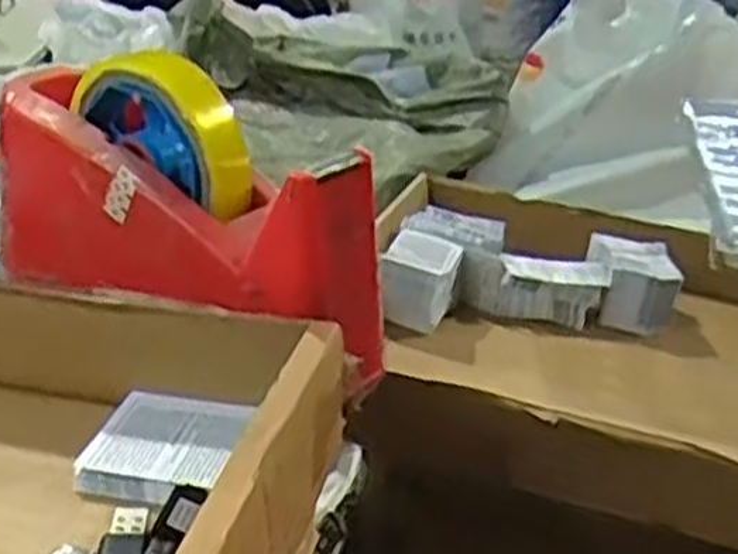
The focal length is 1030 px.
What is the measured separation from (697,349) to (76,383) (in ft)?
1.81

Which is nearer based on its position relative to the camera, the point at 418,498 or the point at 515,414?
the point at 515,414

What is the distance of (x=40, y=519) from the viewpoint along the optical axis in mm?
361

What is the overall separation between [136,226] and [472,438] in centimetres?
27.5

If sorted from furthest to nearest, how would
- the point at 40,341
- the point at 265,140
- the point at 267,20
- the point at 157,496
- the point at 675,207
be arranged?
the point at 267,20 → the point at 265,140 → the point at 675,207 → the point at 40,341 → the point at 157,496

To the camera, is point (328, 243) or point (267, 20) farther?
point (267, 20)

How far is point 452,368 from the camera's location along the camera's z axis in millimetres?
765

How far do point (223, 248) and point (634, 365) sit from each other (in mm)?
463

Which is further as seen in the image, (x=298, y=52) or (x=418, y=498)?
(x=298, y=52)

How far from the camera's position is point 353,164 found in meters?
0.40

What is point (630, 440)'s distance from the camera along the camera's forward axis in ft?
1.93

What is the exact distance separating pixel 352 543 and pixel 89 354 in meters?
0.45

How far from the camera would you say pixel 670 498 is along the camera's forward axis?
0.59 metres

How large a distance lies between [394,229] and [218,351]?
487mm

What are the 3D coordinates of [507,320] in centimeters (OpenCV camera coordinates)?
(11.5, 3.6, 85.2)

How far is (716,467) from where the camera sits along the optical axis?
0.57m

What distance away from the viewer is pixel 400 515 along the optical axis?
2.567 ft

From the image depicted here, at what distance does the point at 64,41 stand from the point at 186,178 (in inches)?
49.70

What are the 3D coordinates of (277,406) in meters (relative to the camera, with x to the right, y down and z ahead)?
(-0.030, 0.043, 0.341)

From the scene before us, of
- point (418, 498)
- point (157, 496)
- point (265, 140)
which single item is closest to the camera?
point (157, 496)

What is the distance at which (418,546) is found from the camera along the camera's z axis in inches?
31.24

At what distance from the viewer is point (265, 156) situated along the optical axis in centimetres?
133.3

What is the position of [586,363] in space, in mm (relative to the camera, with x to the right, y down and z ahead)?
(163, 65, 768)
